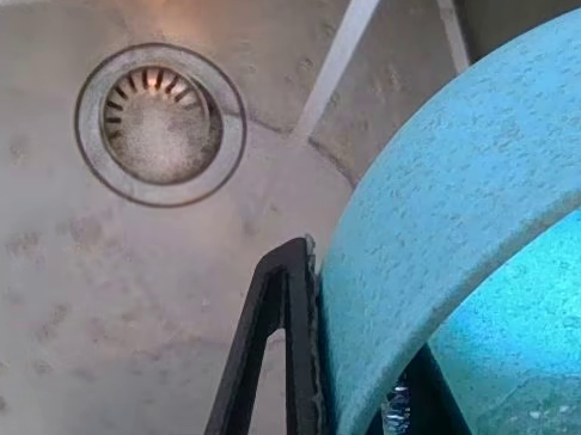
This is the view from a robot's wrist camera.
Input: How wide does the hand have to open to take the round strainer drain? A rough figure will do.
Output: It's about 11 cm across.
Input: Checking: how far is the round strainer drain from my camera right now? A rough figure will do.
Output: Looks like 52 cm.
